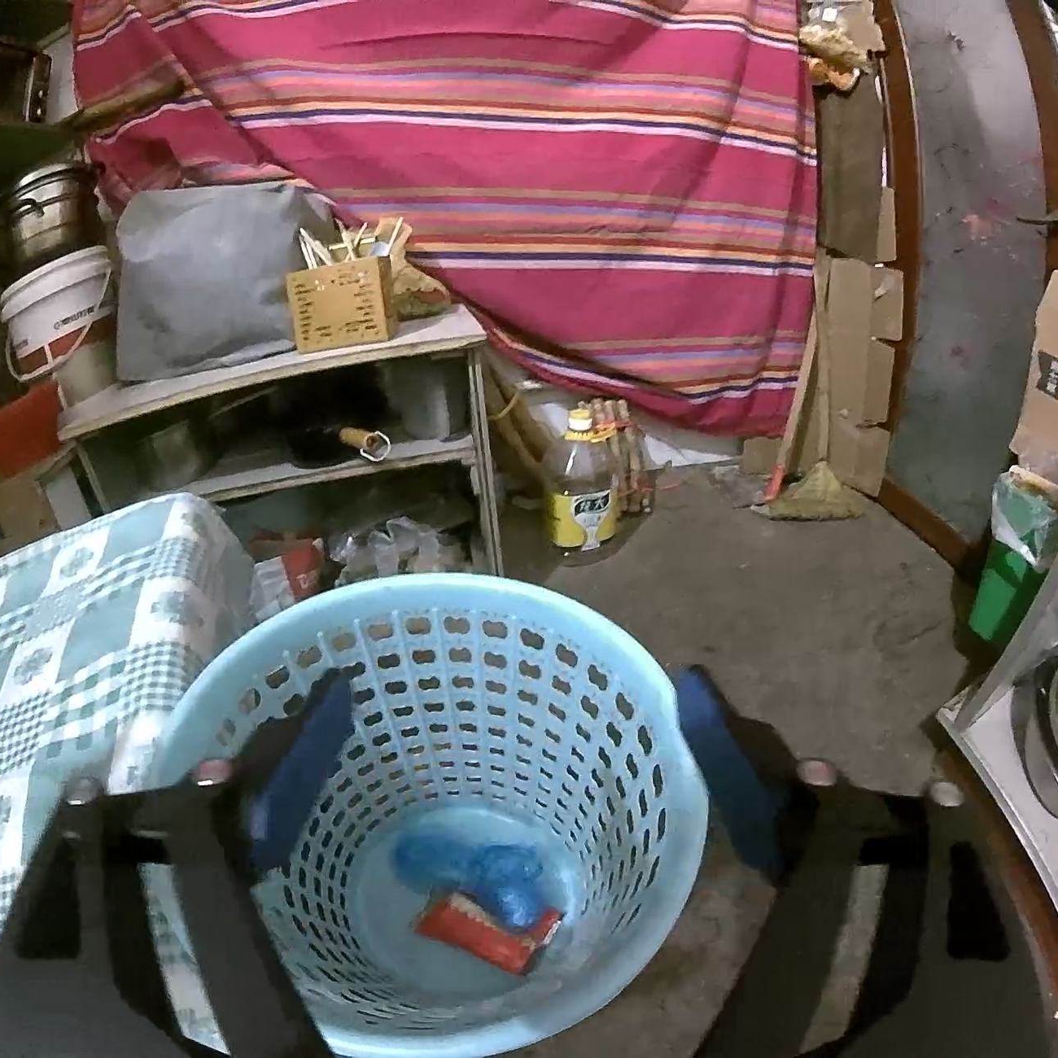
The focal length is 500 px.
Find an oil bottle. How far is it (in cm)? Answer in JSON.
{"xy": [580, 465], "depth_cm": 103.3}
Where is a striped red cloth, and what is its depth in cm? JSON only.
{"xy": [602, 174], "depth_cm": 86.0}
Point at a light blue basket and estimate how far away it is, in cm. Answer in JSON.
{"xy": [512, 714], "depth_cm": 31.8}
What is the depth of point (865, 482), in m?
1.236
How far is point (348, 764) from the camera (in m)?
0.311
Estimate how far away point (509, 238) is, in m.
0.906
